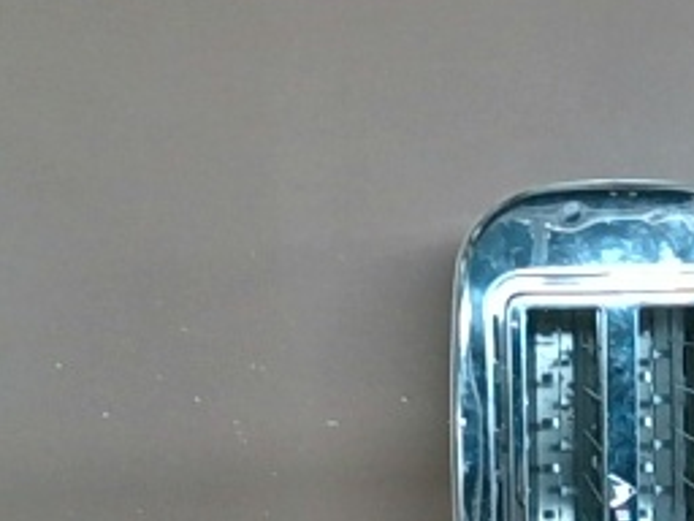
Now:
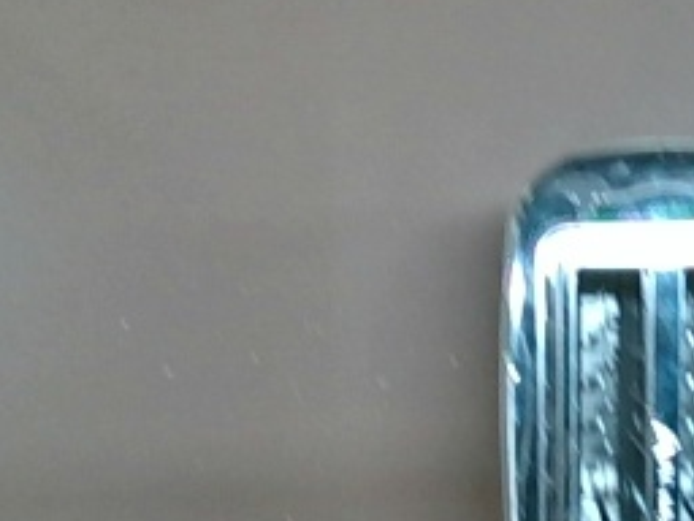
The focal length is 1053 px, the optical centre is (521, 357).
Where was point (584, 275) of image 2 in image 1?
[535, 313]
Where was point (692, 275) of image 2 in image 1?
[647, 312]
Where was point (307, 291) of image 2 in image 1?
[250, 328]
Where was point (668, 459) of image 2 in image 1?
[624, 505]
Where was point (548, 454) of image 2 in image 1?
[501, 504]
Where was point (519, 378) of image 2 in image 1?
[469, 425]
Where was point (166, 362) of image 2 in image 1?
[103, 404]
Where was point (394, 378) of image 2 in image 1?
[342, 417]
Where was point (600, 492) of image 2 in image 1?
out of view
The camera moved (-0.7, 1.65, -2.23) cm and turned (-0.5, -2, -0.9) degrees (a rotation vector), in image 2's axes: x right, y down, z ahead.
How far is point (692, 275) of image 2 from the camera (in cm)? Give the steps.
Match in image 1: (647, 312)
Lens distortion: small
Without the rotation = (647, 312) rotated by (0.5, 2, 0.9) degrees = (685, 305)
Shift in y = 305 − 275 = 30 px
Pixels from centre = 305 − 357 = -52 px
Depth = (focal length × move down − pixels from centre × move ahead) ÷ shift = (1053 × 1.65 − (-52) × (-2.23)) ÷ 30 = (1737.45 − 115.96) ÷ 30 = 1621.49 ÷ 30 = 54.0 cm
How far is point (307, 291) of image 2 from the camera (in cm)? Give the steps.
Match in image 1: (250, 328)
Lens distortion: small
Without the rotation = (250, 328) rotated by (0.5, 2, 0.9) degrees = (289, 315)
Shift in y = 315 − 291 = 24 px
Pixels from centre = 315 − 357 = -42 px
Depth = (focal length × move down − pixels from centre × move ahead) ÷ shift = (1053 × 1.65 − (-42) × (-2.23)) ÷ 24 = (1737.45 − 93.66) ÷ 24 = 1643.79 ÷ 24 = 68.5 cm
